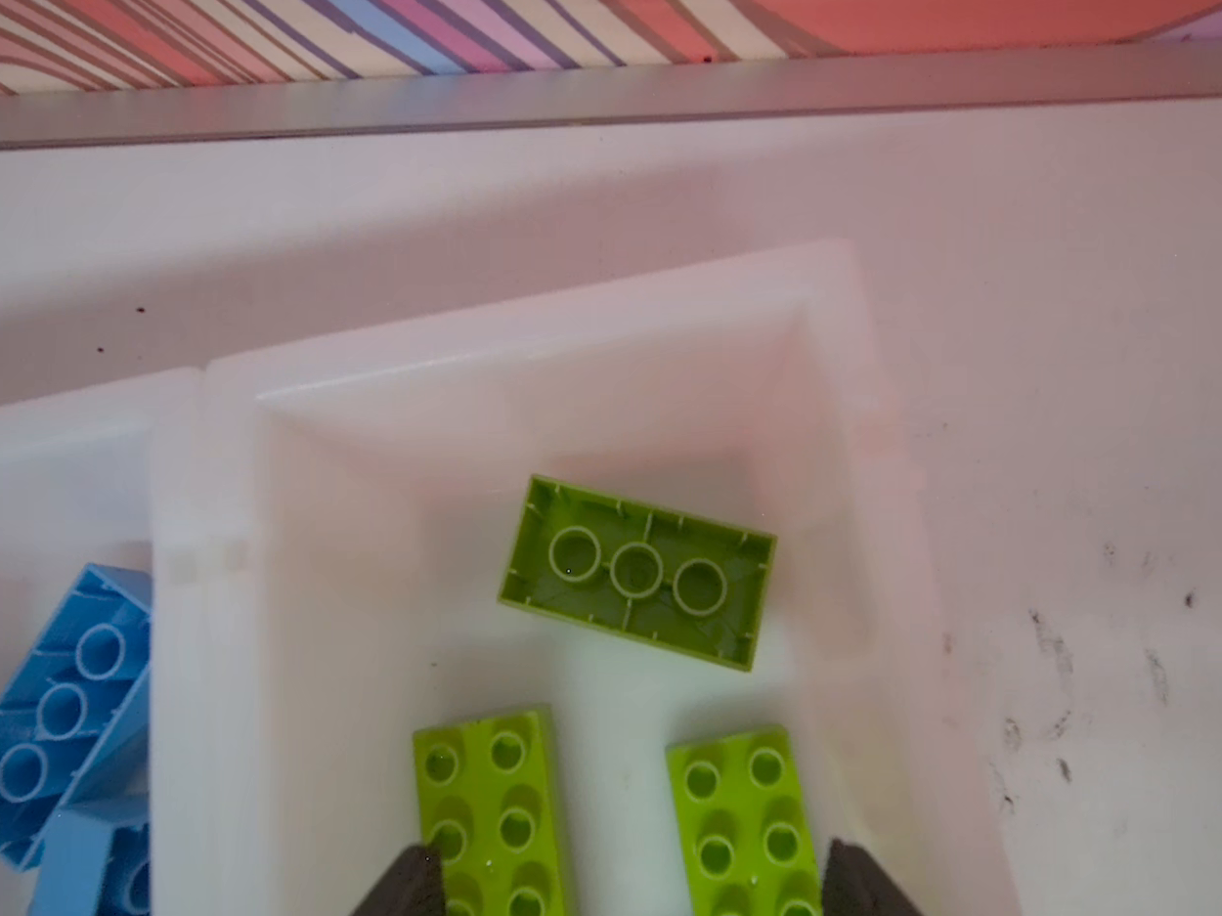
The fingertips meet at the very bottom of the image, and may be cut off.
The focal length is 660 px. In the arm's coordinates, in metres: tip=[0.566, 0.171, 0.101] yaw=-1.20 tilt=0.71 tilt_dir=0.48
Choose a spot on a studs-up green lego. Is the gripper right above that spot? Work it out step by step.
Studs-up green lego: pixel (748, 848)
Going straight down, the gripper lands at: (646, 791)
Offset right in the image ≈ 0.025 m
Offset up in the image ≈ -0.011 m
Image right, in the arm's axes = (cos(yaw), sin(yaw)) = (cos(-1.20), sin(-1.20)) = (0.362, -0.932)
Image up, in the arm's axes = (-sin(yaw), cos(yaw)) = (0.932, 0.362)
Move = offset right * image right + offset up * image up = 0.025 * (0.362, -0.932) + (-0.011) * (0.932, 0.362) = (-0.001, -0.027) m
New position = tip + move = (0.566, 0.171) + (-0.001, -0.027) = (0.565, 0.144) m
Length of the move = sqrt((-0.001)^2 + (-0.027)^2) = 0.027 m
Lined up (within 0.02 m)? 0.027 >= 0.02, so no
